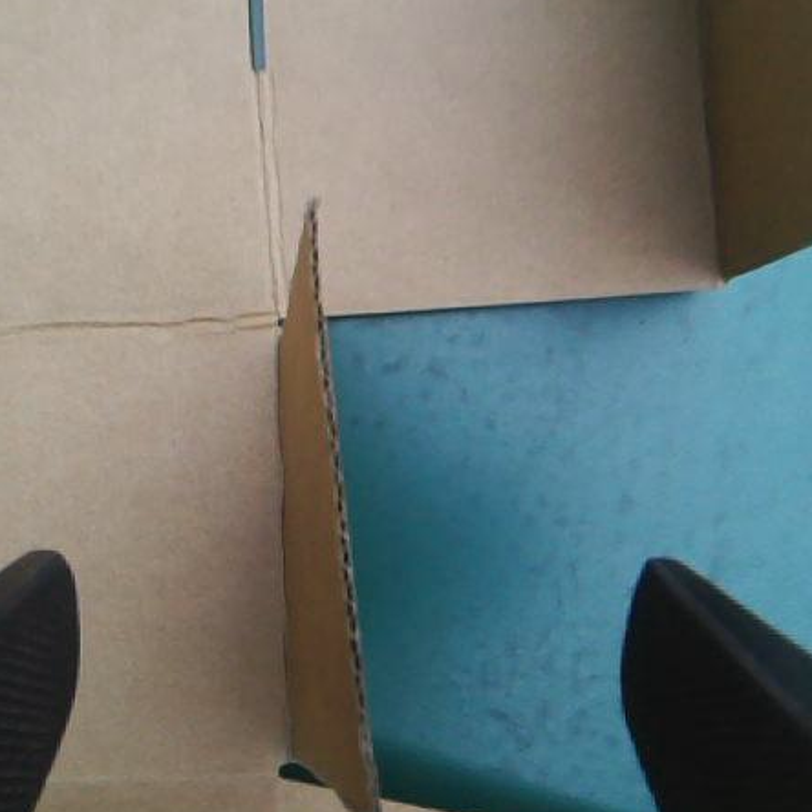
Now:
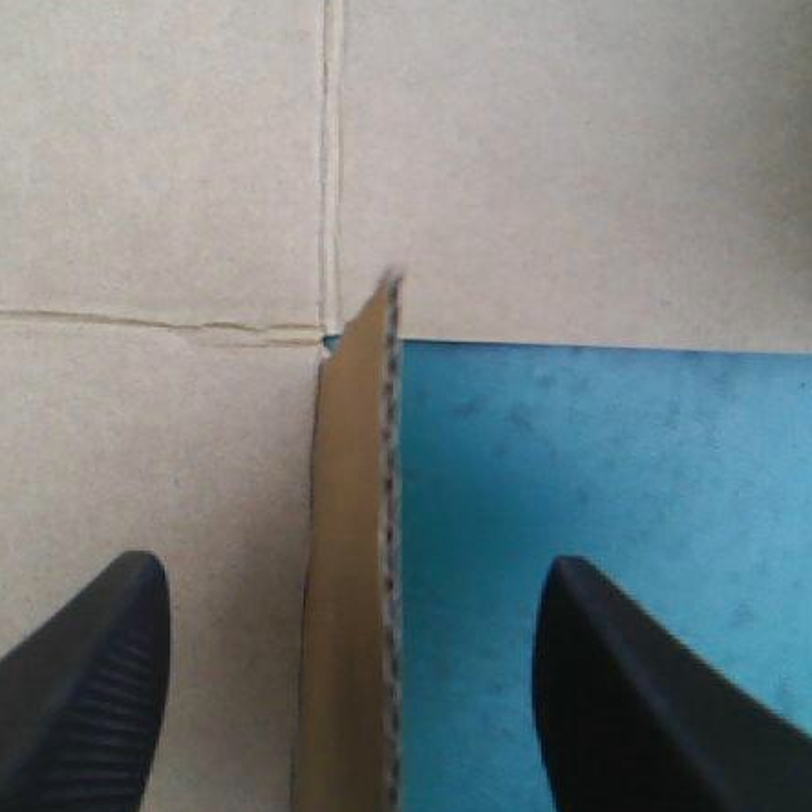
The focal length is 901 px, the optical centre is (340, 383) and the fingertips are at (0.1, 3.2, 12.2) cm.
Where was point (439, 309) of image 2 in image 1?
[365, 290]
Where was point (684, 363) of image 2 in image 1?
[553, 314]
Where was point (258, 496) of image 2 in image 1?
[238, 445]
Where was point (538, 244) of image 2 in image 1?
[431, 234]
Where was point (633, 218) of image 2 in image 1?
[497, 207]
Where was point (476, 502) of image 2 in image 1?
[410, 436]
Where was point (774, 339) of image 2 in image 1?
[612, 286]
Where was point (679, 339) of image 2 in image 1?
[543, 293]
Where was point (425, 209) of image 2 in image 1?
[345, 217]
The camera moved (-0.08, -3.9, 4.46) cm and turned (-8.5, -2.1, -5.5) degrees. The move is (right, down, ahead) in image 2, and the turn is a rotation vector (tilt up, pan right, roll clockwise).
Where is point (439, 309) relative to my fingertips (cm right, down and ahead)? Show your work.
Same point in image 1: (365, 290)
Lens distortion: small
Without the rotation = (365, 290) rotated by (8.5, 2.1, 5.5) degrees = (415, 156)
Shift in y = 156 - 309 = -153 px
Pixels from centre = 156 - 383 = -227 px
Depth = (focal length * move down - pixels from centre * move ahead) / shift = (901 * (-3.9) - (-227) * 4.46) / (-153) = (-3513.9 - (-1012.42)) / (-153) = -2501.48 / (-153) = 16.3 cm
Right of the camera = (x - centre x) * depth / focal length = (439 - 340) * 16.3 / 901 = 1.8 cm
Down from the camera = (y - centre y) * depth / focal length = (309 - 383) * 16.3 / 901 = -1.3 cm
From the fingertips = (right, down, depth) - fingertips = (1.8, -1.3, 16.3) - (0.1, 3.2, 12.2) = (1.7, -4.5, 4.1) cm
Between the fingers? no
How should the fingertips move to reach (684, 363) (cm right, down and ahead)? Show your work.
Same point in image 1: (553, 314)
Lens distortion: small
Without the rotation = (553, 314) rotated by (8.5, 2.1, 5.5) degrees = (605, 199)
Shift in y = 199 - 363 = -164 px
Pixels from centre = 199 - 383 = -184 px
Depth = (focal length * move down - pixels from centre * move ahead) / shift = (901 * (-3.9) - (-184) * 4.46) / (-164) = (-3513.9 - (-820.64)) / (-164) = -2693.26 / (-164) = 16.4 cm
Right of the camera = (x - centre x) * depth / focal length = (684 - 340) * 16.4 / 901 = 6.3 cm
Down from the camera = (y - centre y) * depth / focal length = (363 - 383) * 16.4 / 901 = -0.4 cm
From the fingertips = (right, down, depth) - fingertips = (6.3, -0.4, 16.4) - (0.1, 3.2, 12.2) = (6.2, -3.6, 4.2) cm
Between the fingers? no
